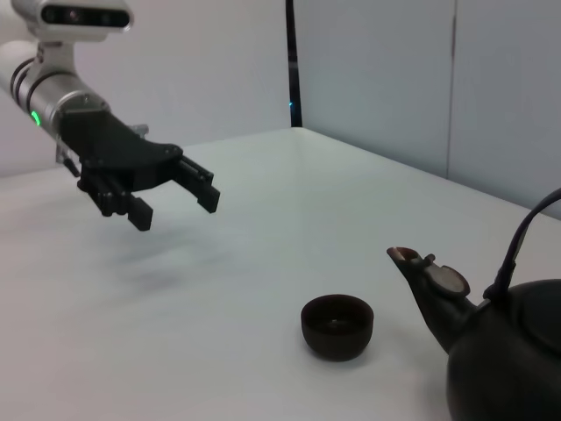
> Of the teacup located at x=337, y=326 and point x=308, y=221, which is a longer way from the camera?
Point x=308, y=221
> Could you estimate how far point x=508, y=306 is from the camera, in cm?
27.1 cm
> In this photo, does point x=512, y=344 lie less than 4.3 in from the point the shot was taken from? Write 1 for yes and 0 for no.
0
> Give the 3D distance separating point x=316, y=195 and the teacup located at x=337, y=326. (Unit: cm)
30.6 cm
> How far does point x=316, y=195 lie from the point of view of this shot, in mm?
683 mm
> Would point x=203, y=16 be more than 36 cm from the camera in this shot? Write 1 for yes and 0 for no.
1
